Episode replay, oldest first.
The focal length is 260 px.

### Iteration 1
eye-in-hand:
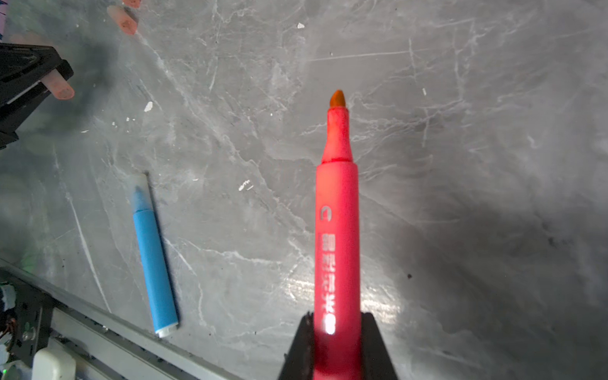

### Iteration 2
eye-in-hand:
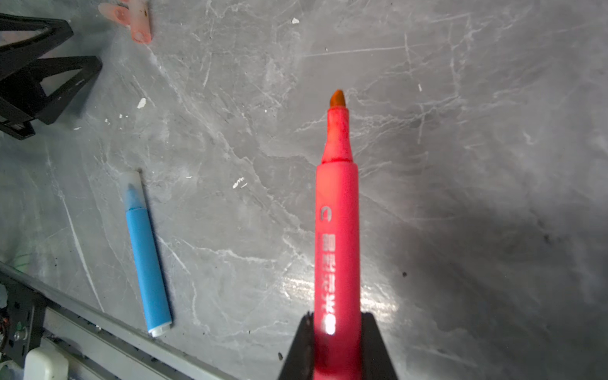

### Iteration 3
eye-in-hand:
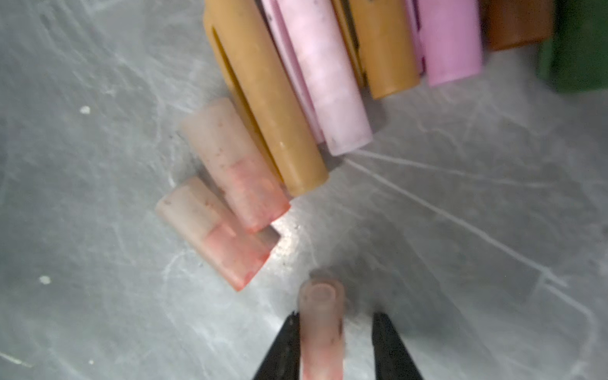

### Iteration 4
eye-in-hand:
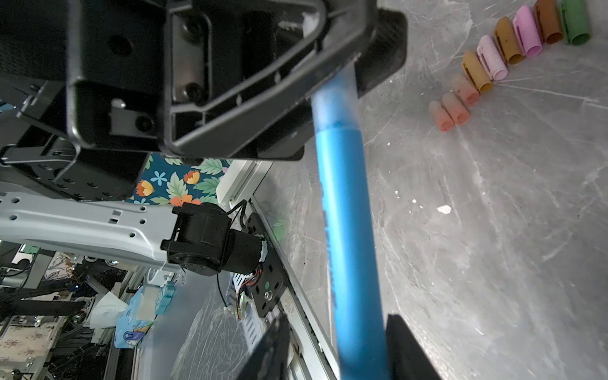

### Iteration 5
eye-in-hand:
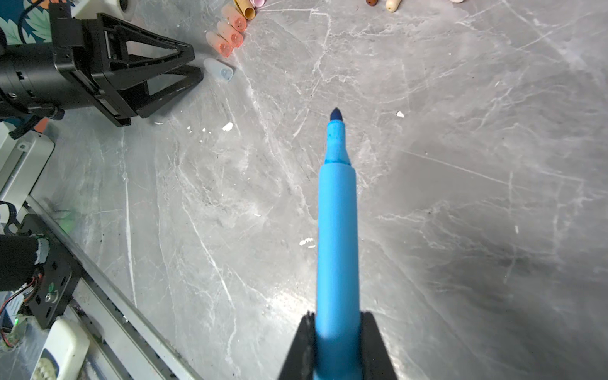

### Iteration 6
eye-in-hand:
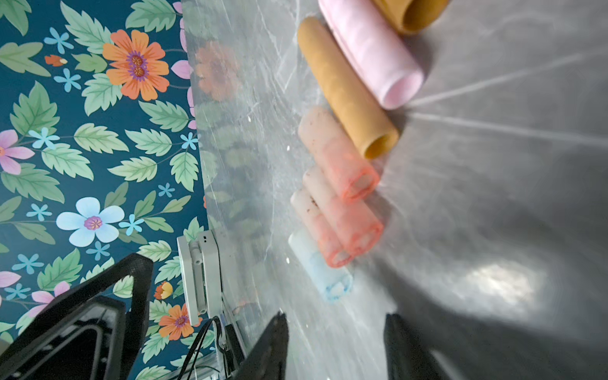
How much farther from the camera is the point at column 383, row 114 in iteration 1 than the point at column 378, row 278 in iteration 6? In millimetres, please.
45 mm
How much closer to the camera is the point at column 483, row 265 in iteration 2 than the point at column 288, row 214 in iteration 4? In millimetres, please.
358 mm
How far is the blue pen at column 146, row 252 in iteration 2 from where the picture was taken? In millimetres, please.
around 232 mm
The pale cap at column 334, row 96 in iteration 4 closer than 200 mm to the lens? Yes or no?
yes
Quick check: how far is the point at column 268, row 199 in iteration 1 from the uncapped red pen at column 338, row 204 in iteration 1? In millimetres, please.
around 112 mm
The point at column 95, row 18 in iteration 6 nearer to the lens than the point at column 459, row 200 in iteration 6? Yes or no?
no
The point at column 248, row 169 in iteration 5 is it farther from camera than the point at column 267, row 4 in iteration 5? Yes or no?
no
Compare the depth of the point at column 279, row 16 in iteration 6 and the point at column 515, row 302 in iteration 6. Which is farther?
the point at column 279, row 16 in iteration 6
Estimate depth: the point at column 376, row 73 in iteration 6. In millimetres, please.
around 67 mm
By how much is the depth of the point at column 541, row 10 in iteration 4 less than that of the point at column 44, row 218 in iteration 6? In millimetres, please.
278 mm
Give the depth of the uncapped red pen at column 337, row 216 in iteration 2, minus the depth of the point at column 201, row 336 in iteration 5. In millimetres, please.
-154 mm
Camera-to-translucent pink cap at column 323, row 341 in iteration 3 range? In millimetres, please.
around 89 mm
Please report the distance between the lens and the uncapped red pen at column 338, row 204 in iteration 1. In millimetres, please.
around 78 mm
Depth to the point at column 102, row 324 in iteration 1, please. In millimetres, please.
around 285 mm
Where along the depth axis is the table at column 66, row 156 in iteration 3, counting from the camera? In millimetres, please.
around 104 mm
